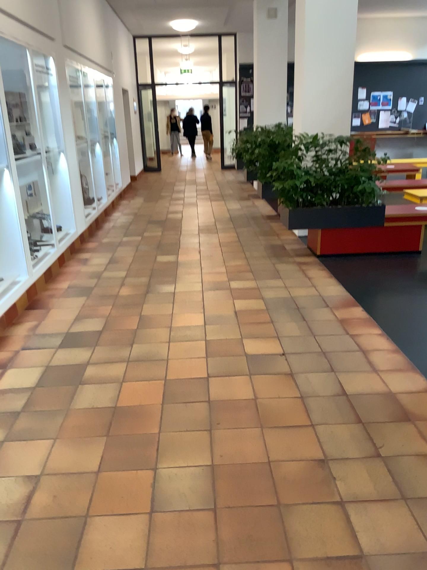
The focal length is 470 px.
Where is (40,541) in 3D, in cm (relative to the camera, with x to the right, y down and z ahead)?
(-64, 98, 176)

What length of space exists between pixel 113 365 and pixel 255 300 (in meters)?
1.43

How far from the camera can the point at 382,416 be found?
2395 mm

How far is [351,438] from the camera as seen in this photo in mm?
2238

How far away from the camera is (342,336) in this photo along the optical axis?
3.28 m

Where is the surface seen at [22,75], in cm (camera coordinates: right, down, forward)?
(-162, -173, 402)

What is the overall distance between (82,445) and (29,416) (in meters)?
0.43

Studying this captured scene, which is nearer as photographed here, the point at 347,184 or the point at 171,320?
the point at 171,320

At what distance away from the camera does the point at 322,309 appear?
3.74m

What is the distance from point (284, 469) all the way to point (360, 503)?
0.33 meters

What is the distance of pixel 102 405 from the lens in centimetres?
257

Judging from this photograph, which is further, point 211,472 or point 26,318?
point 26,318

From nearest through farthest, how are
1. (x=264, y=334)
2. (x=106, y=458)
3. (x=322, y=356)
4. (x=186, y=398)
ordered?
(x=106, y=458) → (x=186, y=398) → (x=322, y=356) → (x=264, y=334)

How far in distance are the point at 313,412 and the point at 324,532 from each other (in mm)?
760

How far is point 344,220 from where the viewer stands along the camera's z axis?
4879 mm

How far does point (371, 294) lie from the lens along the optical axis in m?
4.00

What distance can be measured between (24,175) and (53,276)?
104 centimetres

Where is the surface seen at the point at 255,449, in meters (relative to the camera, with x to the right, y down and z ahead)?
(0.20, 0.79, 2.18)

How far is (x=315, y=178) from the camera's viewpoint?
497cm

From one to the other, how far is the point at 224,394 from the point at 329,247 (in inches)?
109

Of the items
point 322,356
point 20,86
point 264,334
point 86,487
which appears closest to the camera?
point 86,487

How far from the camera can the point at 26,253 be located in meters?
4.22

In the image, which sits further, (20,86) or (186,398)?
(20,86)
